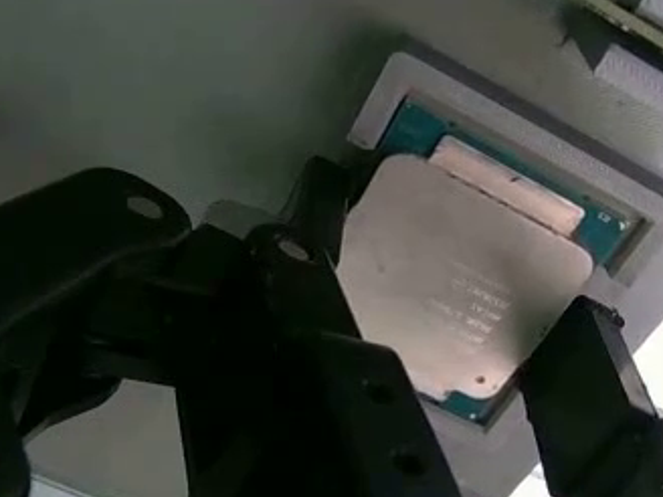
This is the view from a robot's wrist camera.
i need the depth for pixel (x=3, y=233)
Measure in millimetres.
Approximately 94 millimetres
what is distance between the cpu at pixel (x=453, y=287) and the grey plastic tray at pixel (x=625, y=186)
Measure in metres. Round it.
Approximately 0.03 metres
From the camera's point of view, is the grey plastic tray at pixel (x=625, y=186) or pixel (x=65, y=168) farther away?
Pixel (x=65, y=168)
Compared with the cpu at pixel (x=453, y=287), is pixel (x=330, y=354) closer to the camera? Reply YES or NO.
YES
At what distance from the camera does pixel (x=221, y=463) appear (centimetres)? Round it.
Approximately 10 centimetres
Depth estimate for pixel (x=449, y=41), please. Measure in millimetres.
Approximately 138 millimetres
